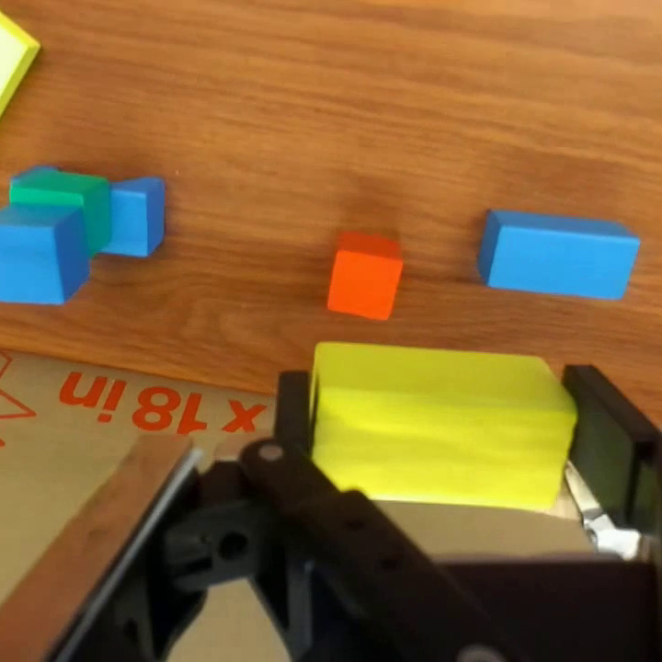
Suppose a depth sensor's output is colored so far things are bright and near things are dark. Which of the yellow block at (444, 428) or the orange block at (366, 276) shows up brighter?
The orange block.

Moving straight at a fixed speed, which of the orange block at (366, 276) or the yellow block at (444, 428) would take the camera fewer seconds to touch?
The yellow block.

